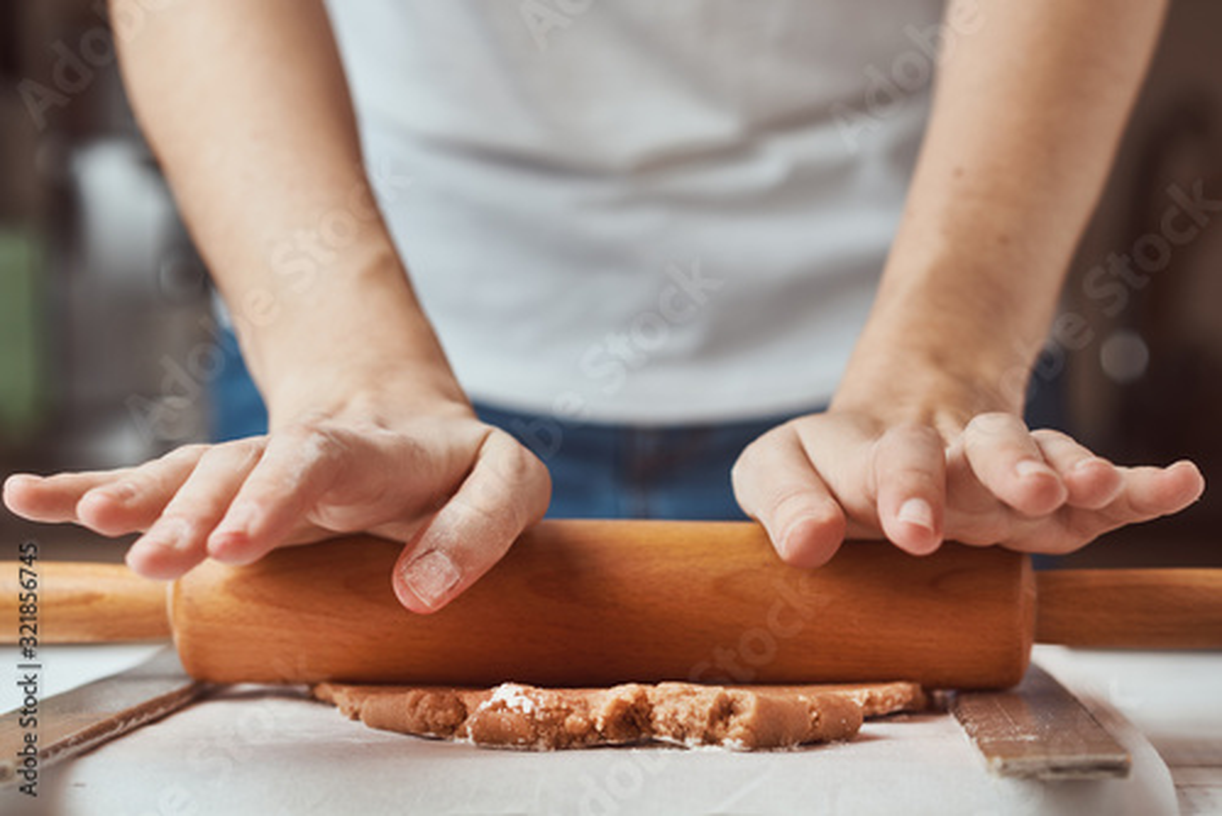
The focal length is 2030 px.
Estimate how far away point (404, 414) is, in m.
0.674
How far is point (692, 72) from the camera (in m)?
0.881
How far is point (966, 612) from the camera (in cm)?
64.7
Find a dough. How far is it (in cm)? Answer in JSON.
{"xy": [626, 712], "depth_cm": 58.8}
